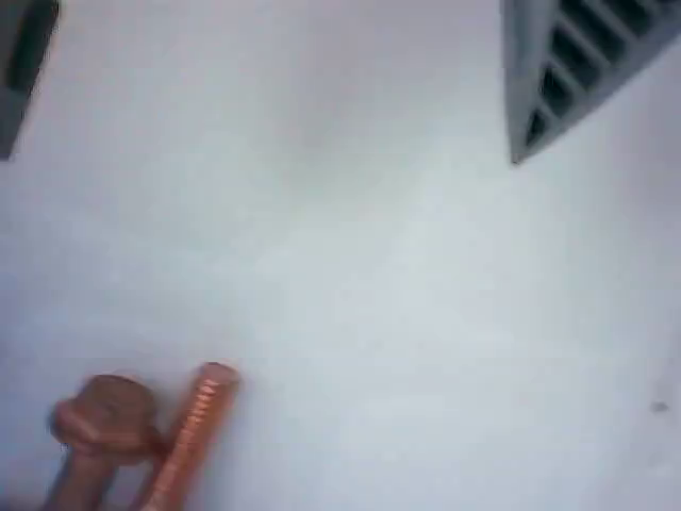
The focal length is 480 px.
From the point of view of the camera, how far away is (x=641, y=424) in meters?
0.16

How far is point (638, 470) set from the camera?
0.510ft

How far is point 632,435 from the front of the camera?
0.526ft

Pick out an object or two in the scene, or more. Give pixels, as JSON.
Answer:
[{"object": "bolts", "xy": [198, 426]}]

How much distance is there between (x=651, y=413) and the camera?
163 mm
